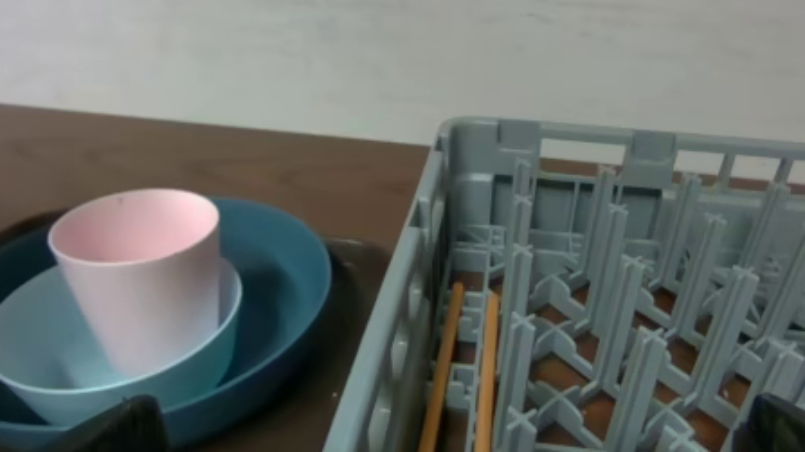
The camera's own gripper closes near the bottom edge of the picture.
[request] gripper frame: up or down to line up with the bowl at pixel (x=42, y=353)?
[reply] In the tool frame, the vertical direction toward the bowl at pixel (x=42, y=353) is down.
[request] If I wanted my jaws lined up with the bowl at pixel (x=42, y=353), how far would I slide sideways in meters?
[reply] About 0.212 m to the left, I think.
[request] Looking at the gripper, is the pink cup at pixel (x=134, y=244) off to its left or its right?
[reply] Left, I think.
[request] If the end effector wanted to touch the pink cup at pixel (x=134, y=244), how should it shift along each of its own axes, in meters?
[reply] It's 0.168 m to the left, 0.064 m down and 0.210 m forward in the gripper's frame.
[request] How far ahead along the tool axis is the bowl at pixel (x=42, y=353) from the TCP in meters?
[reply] Around 0.177 m forward.
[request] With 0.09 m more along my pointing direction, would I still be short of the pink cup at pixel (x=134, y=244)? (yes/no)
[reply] yes
